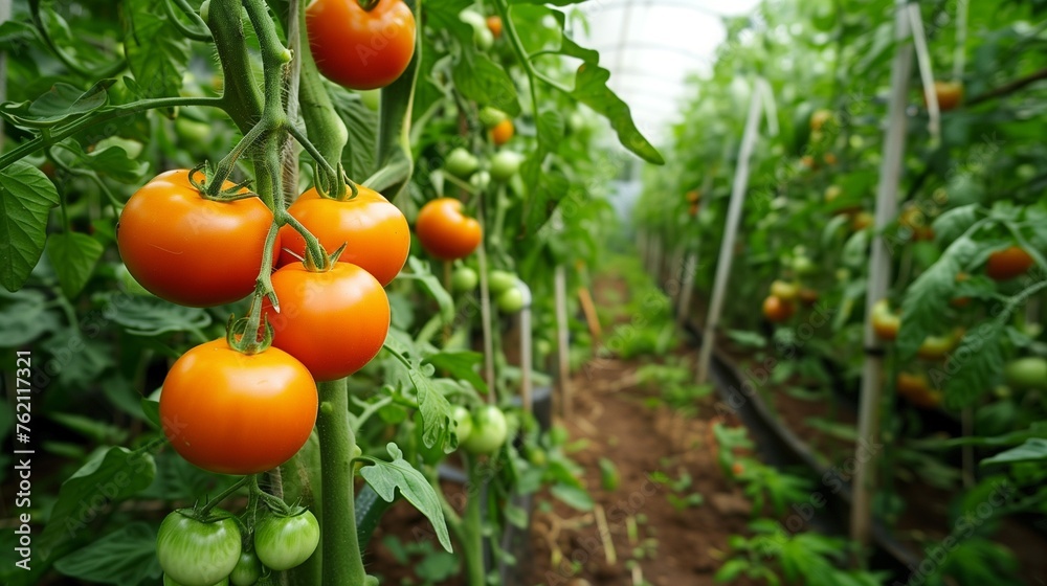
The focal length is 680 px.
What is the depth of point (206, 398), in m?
0.329
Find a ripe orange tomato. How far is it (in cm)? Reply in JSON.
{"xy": [192, 242], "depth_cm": 33.5}
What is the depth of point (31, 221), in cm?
41.4
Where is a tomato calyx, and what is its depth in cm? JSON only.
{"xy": [217, 185], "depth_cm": 34.4}
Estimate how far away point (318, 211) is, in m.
0.371
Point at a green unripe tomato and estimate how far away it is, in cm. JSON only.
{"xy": [286, 540], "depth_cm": 37.2}
